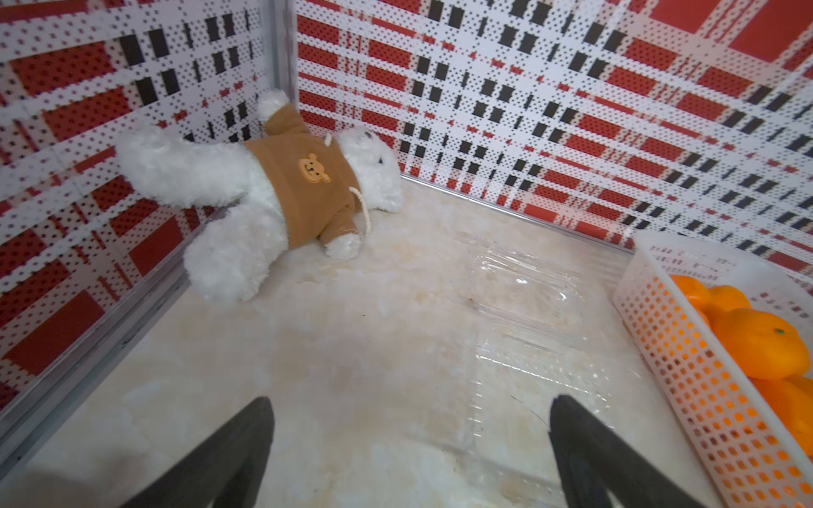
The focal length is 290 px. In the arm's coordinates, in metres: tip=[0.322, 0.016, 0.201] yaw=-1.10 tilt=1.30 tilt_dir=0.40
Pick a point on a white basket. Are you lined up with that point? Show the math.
White basket: pixel (715, 420)
Spot straight below the gripper: (356, 506)
Gap right in the picture ~ 0.351 m
Gap up in the picture ~ 0.065 m
Picture right, in the arm's axes = (cos(yaw), sin(yaw)) = (cos(-1.10), sin(-1.10)) = (0.454, -0.891)
Picture up, in the arm's axes = (-sin(yaw), cos(yaw)) = (0.891, 0.454)
Move = gap right * picture right + gap up * picture up = 0.351 * (0.454, -0.891) + 0.065 * (0.891, 0.454) = (0.217, -0.283) m
New position = tip + move = (0.322, 0.016) + (0.217, -0.283) = (0.539, -0.267) m
Length of the move = sqrt(0.217**2 + (-0.283)**2) = 0.357 m
Lined up (within 0.02 m)? 0.357 >= 0.02, so no
